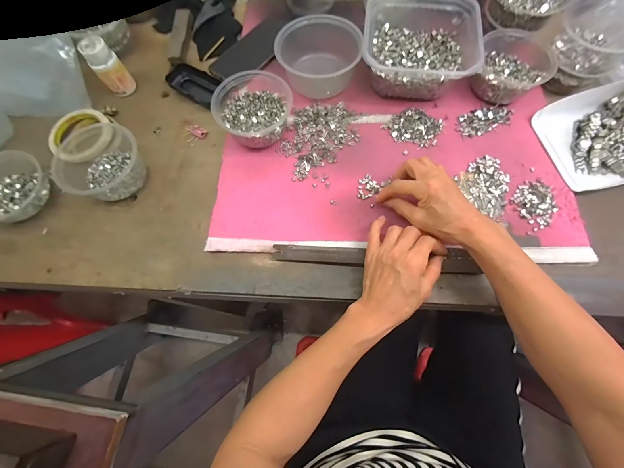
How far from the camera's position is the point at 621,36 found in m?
0.449

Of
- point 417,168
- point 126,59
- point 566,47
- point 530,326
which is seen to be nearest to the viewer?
point 530,326

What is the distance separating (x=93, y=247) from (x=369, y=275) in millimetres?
395

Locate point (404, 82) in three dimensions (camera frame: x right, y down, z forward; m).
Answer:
(0.142, -0.233, 0.437)

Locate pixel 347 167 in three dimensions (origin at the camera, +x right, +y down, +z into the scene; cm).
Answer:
(5.5, -10.3, 43.7)

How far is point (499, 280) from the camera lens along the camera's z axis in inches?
12.42

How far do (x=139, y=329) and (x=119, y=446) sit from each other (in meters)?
0.544

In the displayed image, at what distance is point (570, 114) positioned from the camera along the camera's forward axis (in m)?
0.454

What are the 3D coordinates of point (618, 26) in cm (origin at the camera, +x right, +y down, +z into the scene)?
(48.3, -32.8, 44.7)

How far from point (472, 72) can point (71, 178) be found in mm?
625

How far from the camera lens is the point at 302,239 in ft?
1.329

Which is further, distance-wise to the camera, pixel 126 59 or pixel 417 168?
pixel 126 59

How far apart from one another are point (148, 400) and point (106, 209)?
313 millimetres

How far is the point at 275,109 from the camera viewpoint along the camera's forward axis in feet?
1.446

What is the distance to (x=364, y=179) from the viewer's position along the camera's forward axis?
428 mm

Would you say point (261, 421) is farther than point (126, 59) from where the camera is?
No

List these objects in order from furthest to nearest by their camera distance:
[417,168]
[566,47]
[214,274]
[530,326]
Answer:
[566,47], [214,274], [417,168], [530,326]

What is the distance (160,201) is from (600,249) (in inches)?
24.82

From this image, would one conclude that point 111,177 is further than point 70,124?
No

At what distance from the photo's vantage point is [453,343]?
51.9cm

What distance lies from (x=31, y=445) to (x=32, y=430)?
0.048 m

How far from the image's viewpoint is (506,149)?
44.2 centimetres

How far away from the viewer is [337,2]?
55.1 centimetres
